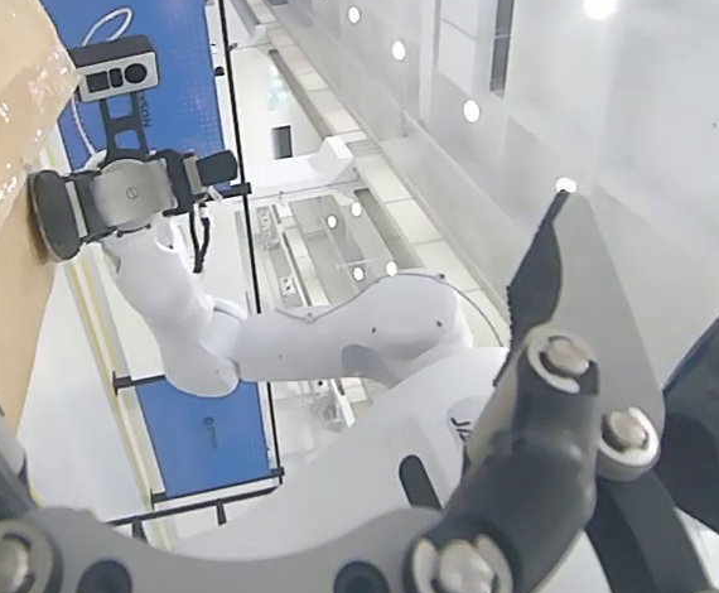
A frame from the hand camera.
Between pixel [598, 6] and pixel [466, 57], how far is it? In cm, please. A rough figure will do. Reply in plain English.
Around 145 cm.
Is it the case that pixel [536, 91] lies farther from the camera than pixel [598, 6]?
Yes.
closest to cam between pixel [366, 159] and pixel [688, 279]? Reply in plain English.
Closer: pixel [688, 279]
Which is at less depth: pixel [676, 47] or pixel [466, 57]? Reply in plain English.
Pixel [676, 47] sits closer.
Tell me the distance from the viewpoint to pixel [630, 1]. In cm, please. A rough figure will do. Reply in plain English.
Its depth is about 436 cm.
